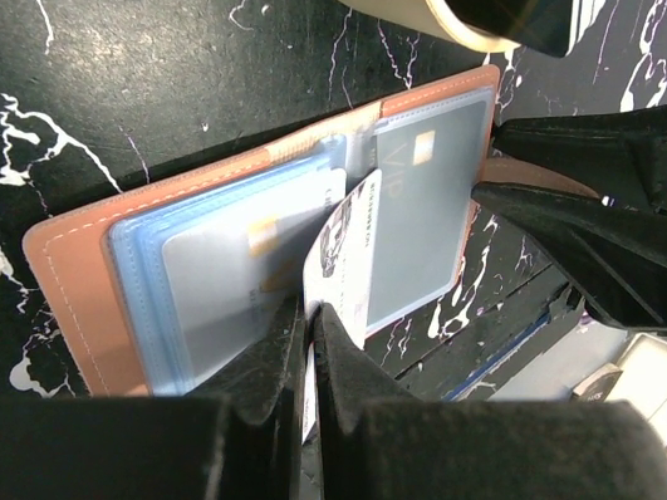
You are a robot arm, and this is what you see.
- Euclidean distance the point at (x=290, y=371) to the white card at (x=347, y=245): 0.069 m.
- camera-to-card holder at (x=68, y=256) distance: 0.101 m.
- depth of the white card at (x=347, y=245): 0.156 m.
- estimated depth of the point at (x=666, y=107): 0.164 m.
